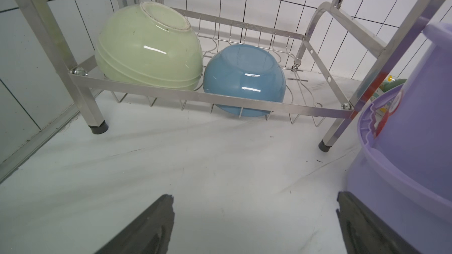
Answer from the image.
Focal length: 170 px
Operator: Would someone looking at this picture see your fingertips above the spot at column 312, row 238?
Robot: yes
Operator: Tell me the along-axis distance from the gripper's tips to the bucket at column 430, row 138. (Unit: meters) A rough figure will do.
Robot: 0.03 m
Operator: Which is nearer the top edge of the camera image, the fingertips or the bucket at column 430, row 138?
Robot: the bucket at column 430, row 138
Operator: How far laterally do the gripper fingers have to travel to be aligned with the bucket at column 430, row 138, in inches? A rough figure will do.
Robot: 5 in right
